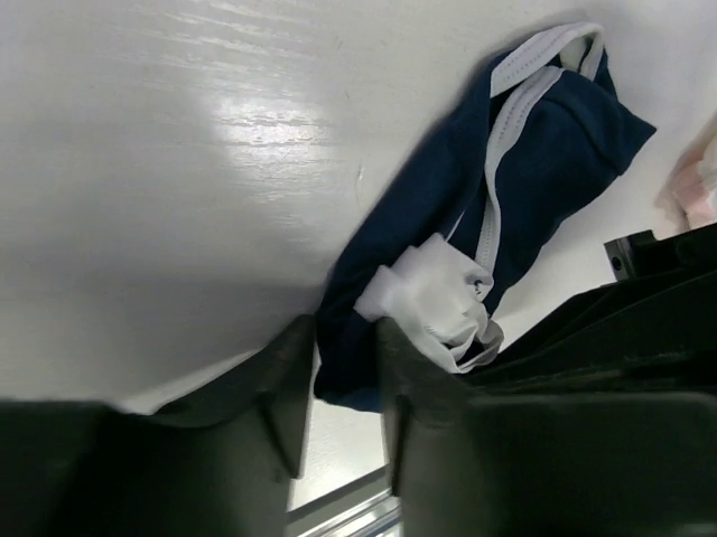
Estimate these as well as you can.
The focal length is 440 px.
What's the z-distance of the spot at pixel <331, 471> from the camera?

Somewhere near 22.7 cm.

What's the z-distance of the spot at pixel <99, 86> from the camera?

Somewhere near 8.0 cm.

What's the z-distance of the spot at pixel <65, 64> from the camera?

Somewhere near 7.6 cm.

What's the z-distance of the spot at pixel <634, 178> from the camera?

Somewhere near 24.1 cm.

What's the z-distance of the spot at pixel <350, 471> from the camera?

Somewhere near 24.1 cm.

What's the z-distance of the spot at pixel <240, 83> from the camera?

Somewhere near 9.4 cm.

